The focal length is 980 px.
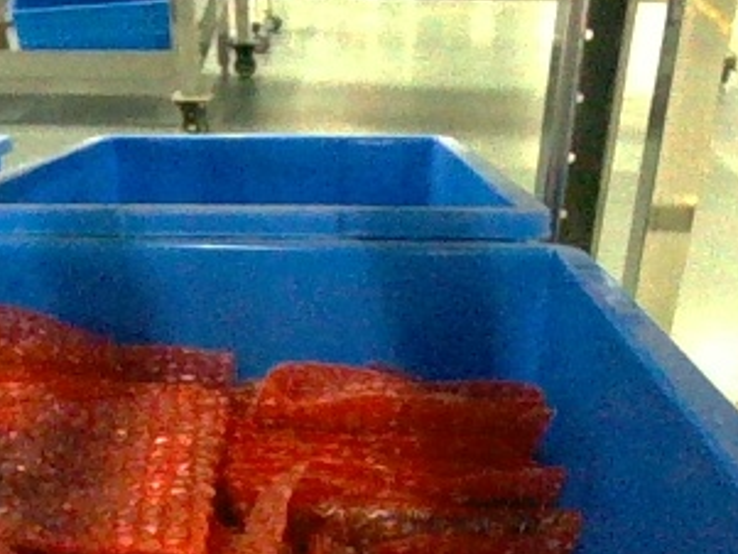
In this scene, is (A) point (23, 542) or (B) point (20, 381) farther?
(B) point (20, 381)

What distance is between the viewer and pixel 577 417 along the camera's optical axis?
1.415 feet

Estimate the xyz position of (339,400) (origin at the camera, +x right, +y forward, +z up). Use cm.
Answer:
(-1.3, 43.2, -5.5)

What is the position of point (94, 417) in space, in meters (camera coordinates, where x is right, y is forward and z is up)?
(-0.125, 0.437, -0.064)

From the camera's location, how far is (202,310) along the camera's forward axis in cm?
52.7

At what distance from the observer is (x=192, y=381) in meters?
0.483

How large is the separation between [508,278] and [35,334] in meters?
0.246

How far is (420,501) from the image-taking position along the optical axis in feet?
1.371

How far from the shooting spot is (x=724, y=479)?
10.57 inches

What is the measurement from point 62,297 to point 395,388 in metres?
0.195

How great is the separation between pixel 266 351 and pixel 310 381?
0.103 m

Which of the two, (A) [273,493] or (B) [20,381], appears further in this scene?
(B) [20,381]

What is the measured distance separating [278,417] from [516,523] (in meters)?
0.114

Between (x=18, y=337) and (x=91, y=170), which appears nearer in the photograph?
(x=18, y=337)

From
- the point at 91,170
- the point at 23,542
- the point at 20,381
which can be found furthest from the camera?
the point at 91,170

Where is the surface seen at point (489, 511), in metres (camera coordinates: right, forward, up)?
(0.052, 0.421, -0.102)

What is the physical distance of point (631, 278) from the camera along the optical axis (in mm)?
839

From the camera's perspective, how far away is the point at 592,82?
0.789 m

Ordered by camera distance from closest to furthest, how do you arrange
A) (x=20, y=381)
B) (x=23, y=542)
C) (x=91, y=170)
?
1. (x=23, y=542)
2. (x=20, y=381)
3. (x=91, y=170)

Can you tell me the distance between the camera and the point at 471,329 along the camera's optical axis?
53.7 cm

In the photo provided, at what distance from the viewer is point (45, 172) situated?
749mm

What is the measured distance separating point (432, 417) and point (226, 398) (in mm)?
98

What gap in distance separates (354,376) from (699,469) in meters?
0.189
